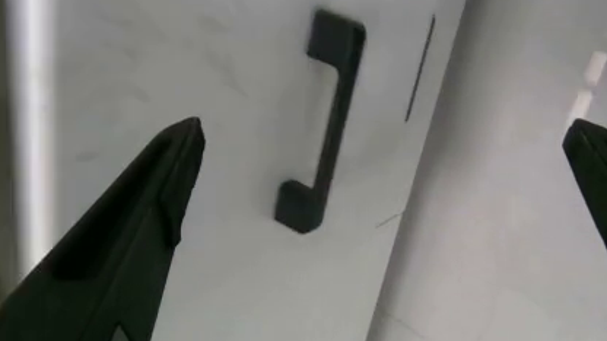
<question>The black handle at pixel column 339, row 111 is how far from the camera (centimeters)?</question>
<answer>It's roughly 33.3 centimeters from the lens.</answer>
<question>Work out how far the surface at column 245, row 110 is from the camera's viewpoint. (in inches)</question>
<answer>Roughly 11.3 inches.</answer>
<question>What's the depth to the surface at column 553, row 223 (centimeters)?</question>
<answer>I'd say 55.1 centimeters.</answer>
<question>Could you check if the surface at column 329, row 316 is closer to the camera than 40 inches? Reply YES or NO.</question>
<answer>YES</answer>
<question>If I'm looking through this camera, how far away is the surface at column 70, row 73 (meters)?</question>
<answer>Roughly 0.213 meters.</answer>
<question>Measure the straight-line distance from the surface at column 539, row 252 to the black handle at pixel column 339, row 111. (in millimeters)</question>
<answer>About 387 millimeters apart.</answer>
